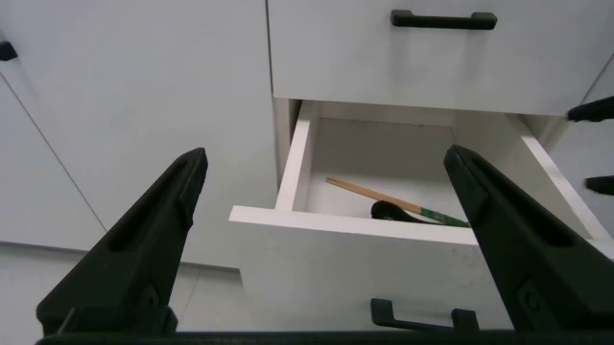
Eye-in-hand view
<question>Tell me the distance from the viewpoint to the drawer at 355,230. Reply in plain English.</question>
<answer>10.0 inches.</answer>
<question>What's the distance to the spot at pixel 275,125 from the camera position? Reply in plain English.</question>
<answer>Roughly 16.9 inches.</answer>
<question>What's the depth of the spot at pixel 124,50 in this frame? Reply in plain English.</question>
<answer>About 15.1 inches.</answer>
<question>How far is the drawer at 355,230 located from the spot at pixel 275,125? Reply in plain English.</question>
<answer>Best guess: 8.9 inches.</answer>
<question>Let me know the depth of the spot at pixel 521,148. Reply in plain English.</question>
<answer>16.4 inches, roughly.</answer>
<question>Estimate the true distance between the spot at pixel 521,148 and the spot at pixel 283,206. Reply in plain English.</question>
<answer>It comes to 13.0 inches.</answer>
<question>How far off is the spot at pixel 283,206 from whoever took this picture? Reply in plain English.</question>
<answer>The depth is 12.7 inches.</answer>
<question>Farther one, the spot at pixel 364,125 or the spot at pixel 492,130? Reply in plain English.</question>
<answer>It's the spot at pixel 364,125.</answer>
